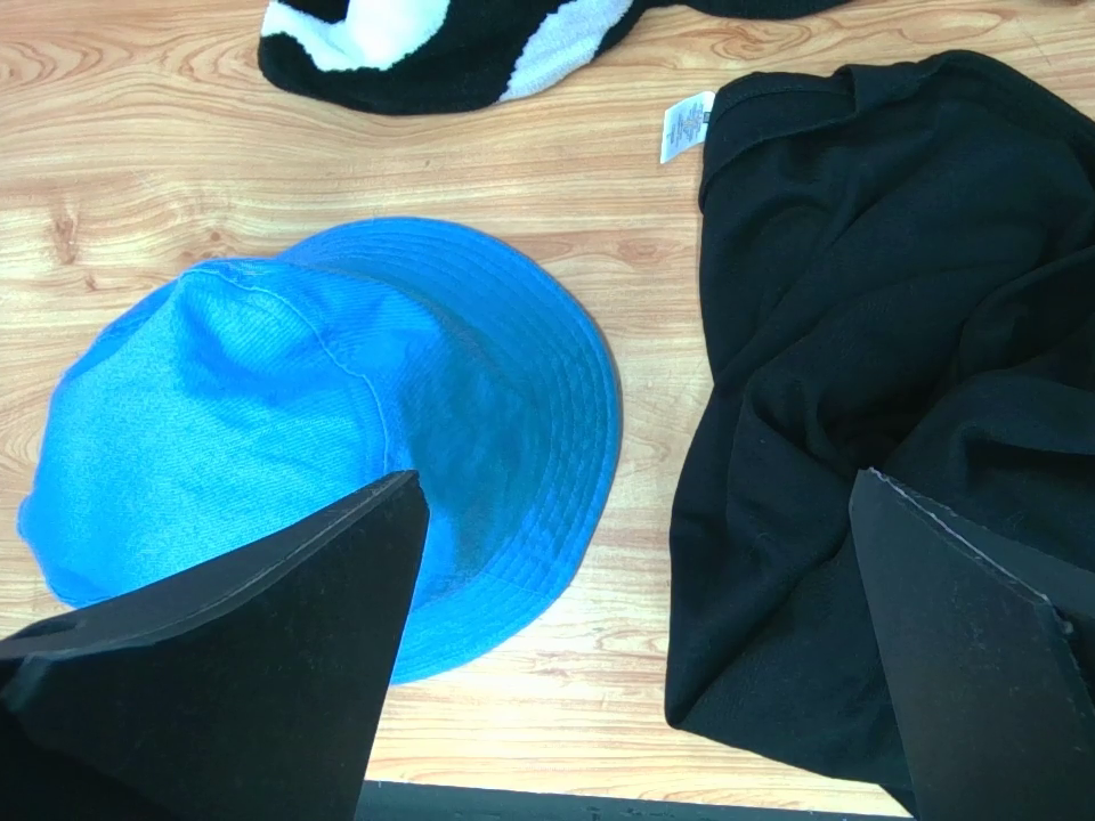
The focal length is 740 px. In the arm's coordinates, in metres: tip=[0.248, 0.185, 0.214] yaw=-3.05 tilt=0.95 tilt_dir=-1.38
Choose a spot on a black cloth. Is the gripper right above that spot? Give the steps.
Black cloth: at (959, 340)
Spot straight below the gripper: (698, 470)
Offset right in the picture ~ 0.102 m
Offset up in the picture ~ 0.050 m
Picture right, in the arm's axes = (cos(yaw), sin(yaw)) = (cos(-3.05), sin(-3.05)) = (-0.996, -0.091)
Picture up, in the arm's axes = (-sin(yaw), cos(yaw)) = (0.091, -0.996)
Move = offset right * picture right + offset up * picture up = 0.102 * (-0.996, -0.091) + 0.050 * (0.091, -0.996) = (-0.097, -0.059) m
Goal = tip + move = (0.248, 0.185) + (-0.097, -0.059) = (0.151, 0.126) m
Distance to move = sqrt((-0.097)**2 + (-0.059)**2) = 0.114 m
Lined up (within 0.02 m)? 0.114 >= 0.02, so no
